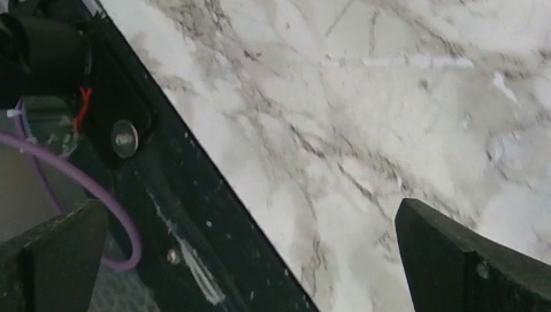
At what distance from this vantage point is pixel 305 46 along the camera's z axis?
312 millimetres

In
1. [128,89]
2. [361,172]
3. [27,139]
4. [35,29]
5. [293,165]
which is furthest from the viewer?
[27,139]

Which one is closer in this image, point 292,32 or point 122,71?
point 292,32

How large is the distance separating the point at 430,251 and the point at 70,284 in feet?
0.288

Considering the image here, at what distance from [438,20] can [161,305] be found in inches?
11.76

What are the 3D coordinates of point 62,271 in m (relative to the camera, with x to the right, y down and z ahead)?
(-0.050, 0.027, 0.118)

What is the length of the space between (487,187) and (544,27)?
86 mm

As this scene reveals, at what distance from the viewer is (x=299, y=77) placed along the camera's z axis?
0.317 meters

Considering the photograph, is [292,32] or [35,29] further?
[35,29]

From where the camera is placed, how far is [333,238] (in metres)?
0.319

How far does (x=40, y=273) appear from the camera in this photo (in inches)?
4.17

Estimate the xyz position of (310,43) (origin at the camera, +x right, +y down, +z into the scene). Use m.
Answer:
(0.022, -0.070, 0.310)

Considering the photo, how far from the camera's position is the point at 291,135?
0.326 meters

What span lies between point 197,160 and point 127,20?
0.126m

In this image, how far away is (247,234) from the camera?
0.354 meters

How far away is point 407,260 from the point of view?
140mm

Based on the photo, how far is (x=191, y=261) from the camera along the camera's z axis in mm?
382

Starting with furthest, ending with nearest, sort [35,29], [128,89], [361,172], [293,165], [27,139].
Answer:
[27,139], [128,89], [35,29], [293,165], [361,172]

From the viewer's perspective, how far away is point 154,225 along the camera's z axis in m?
0.396

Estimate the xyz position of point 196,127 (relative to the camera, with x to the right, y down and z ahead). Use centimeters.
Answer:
(-5.8, -2.1, 36.5)

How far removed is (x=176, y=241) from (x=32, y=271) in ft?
0.940

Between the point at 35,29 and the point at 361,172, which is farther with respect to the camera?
the point at 35,29
